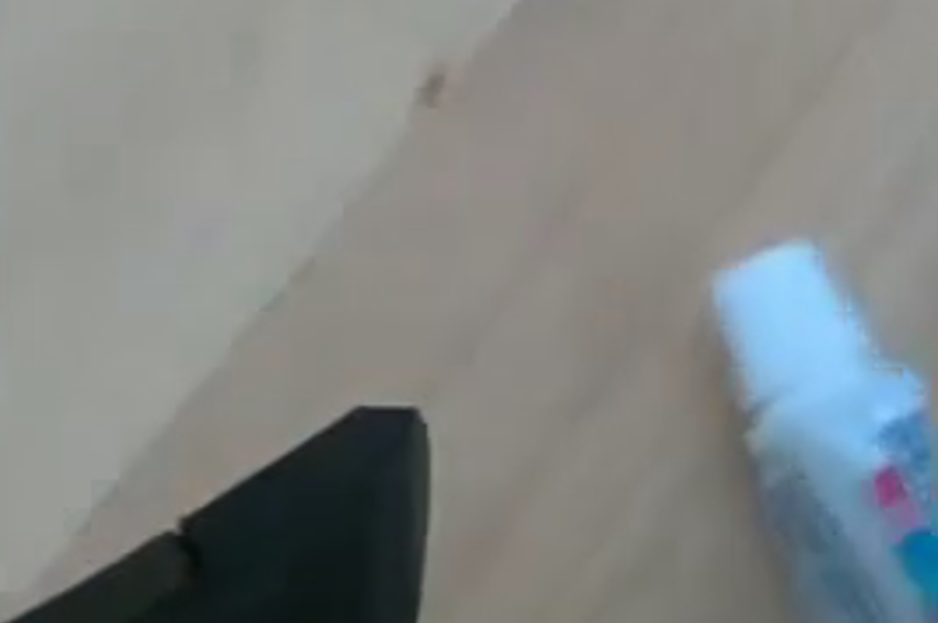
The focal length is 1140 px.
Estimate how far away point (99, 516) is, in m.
0.155
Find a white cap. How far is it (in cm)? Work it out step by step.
Location: (796, 334)
Edges: (726, 339), (850, 300)
Span in pixels = sqrt((850 - 726)^2 + (339 - 300)^2) = 130 px
True span: about 1.7 cm
Distance = focal length * true span / span in pixels = 1140 * 1.7 / 130 = 14.9 cm
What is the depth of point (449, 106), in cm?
17.5
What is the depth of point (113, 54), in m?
0.176
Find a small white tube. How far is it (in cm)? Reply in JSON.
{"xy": [852, 470], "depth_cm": 13.7}
